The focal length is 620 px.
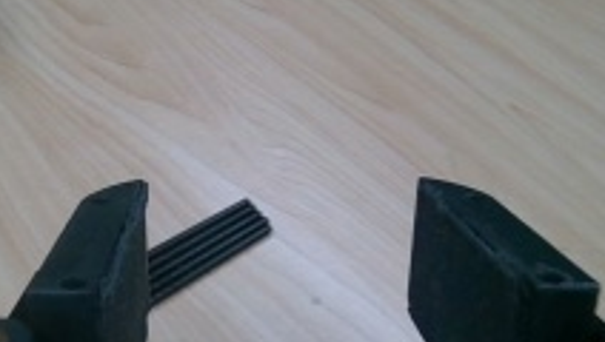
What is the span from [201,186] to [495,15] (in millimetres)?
249

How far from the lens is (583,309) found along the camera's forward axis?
0.07 metres

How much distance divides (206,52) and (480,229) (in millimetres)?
322

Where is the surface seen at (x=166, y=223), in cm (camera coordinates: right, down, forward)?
(-6.7, 2.6, 30.0)

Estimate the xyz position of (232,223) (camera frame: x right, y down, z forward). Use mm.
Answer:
(-35, 26, 303)

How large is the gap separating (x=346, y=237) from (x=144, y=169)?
0.11 m

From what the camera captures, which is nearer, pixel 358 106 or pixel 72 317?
pixel 72 317

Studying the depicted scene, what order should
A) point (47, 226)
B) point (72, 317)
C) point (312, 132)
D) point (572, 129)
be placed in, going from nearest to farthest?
point (72, 317)
point (47, 226)
point (312, 132)
point (572, 129)

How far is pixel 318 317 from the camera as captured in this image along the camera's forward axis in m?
0.28

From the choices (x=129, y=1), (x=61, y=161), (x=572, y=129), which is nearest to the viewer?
(x=61, y=161)

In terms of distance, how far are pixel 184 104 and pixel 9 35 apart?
127 mm

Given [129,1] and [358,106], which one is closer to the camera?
[358,106]

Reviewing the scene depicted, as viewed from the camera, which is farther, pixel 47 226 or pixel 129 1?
pixel 129 1

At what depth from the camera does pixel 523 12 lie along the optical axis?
0.45 metres

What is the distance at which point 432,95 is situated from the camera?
38.4cm

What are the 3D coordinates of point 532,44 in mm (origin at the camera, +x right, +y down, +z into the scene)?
(148, -83, 428)

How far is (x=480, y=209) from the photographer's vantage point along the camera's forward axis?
0.298ft

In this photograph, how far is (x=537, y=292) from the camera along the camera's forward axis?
72 millimetres

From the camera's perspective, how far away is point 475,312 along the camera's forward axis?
0.272 ft

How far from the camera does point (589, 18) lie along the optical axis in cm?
45.4

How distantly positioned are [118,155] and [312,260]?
0.386 feet

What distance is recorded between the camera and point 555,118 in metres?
0.39

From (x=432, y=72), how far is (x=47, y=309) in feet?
1.17
